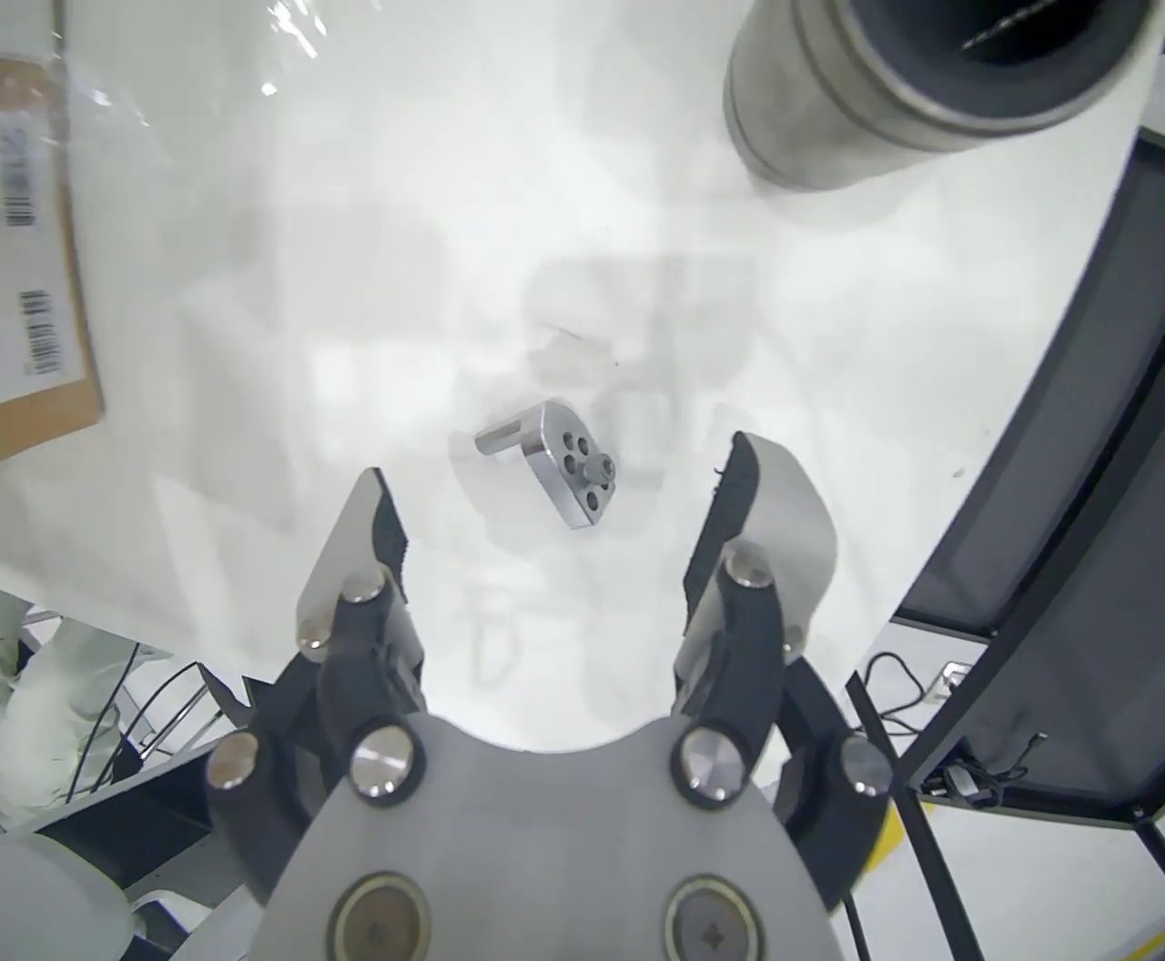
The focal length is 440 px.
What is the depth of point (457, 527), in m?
0.185
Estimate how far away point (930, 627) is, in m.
0.776
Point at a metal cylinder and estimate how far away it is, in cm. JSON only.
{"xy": [912, 84], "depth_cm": 5.2}
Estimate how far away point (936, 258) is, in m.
0.114
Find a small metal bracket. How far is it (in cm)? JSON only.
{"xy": [561, 463], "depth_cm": 13.5}
